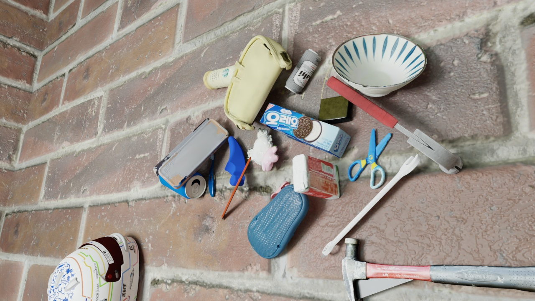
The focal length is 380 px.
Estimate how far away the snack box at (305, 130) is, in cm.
88.3
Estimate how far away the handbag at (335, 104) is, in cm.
87.2
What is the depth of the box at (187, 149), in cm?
107.5
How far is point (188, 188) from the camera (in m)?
1.08
